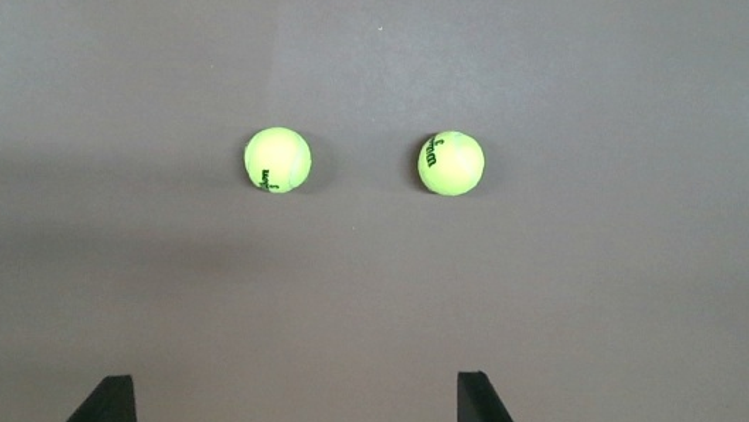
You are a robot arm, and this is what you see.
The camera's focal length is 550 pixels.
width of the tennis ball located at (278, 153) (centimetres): 6.6
